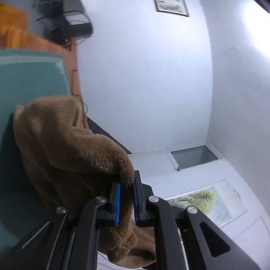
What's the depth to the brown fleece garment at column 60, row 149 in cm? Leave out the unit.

10.1

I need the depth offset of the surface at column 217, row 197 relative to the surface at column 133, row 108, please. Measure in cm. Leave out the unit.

-69.7

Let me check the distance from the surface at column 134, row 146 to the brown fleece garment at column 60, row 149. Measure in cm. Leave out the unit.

248.5

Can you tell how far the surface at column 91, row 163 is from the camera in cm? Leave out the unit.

9.6

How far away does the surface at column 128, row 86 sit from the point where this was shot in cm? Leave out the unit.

196.8

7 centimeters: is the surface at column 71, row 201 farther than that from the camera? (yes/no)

Yes.

